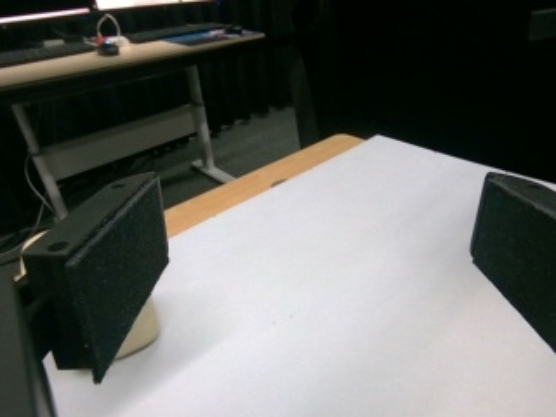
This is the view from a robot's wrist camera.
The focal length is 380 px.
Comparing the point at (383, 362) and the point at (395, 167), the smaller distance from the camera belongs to the point at (383, 362).
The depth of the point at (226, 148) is 245.8 centimetres.
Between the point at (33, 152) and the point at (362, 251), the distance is 153.1 centimetres.
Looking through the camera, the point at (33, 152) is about 152.4 centimetres away.
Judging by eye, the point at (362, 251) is 46.3 centimetres from the camera.
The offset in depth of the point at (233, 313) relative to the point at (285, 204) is -17.3 centimetres.
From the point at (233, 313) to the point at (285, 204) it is 21.6 centimetres.
